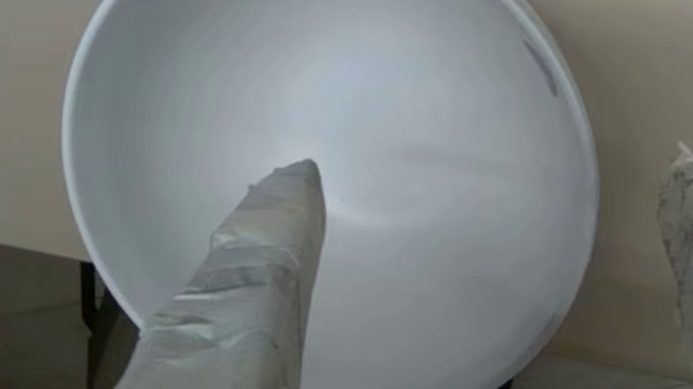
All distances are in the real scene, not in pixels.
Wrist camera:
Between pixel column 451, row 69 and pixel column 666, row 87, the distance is 0.055 m.
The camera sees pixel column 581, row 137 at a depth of 0.157 m.
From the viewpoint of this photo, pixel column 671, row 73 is 0.205 m away.
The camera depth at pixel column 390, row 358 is 0.204 m.
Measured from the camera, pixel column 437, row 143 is 0.212 m away.
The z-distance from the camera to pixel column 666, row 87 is 0.206 m.
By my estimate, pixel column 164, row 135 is 0.203 m from the camera.
